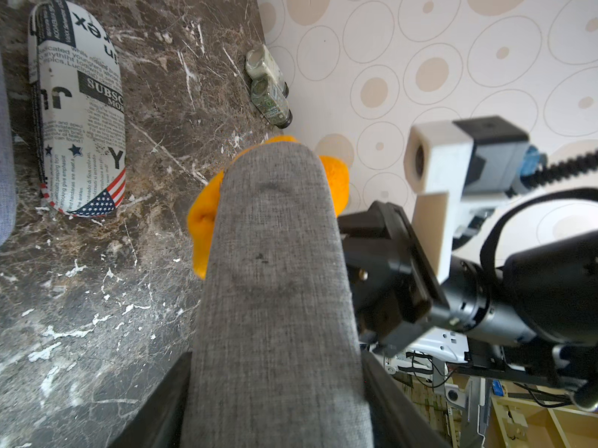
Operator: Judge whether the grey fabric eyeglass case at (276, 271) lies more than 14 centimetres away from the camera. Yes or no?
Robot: no
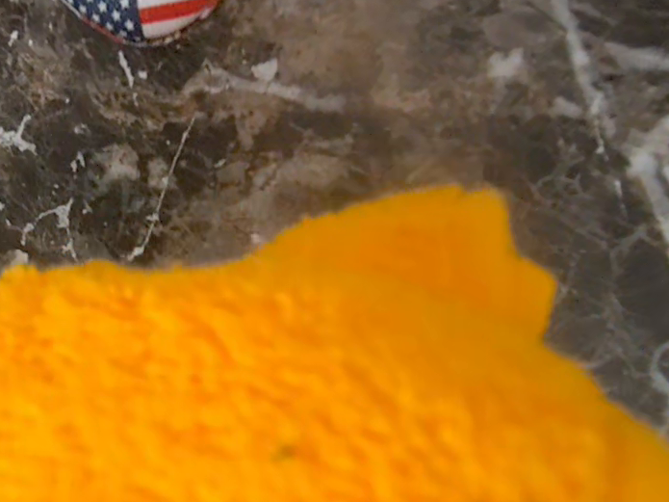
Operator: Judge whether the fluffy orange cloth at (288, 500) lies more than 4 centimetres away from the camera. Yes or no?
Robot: yes
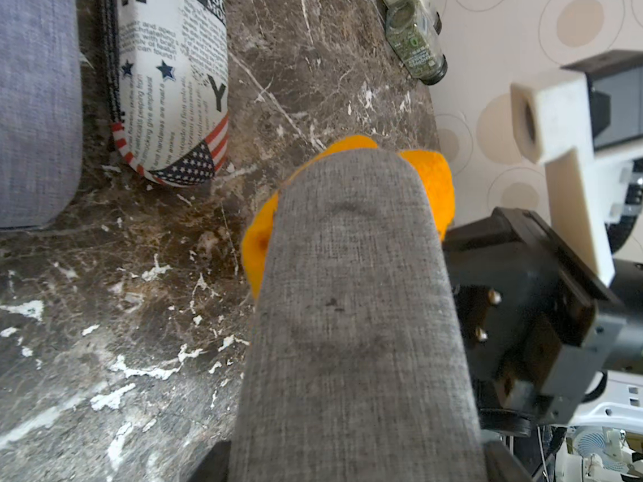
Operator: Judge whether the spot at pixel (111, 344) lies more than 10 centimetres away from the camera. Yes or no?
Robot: yes
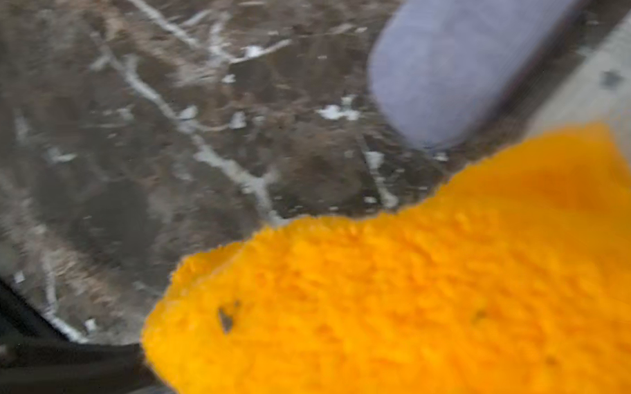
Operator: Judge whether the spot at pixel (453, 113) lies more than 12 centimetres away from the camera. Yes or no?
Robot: yes
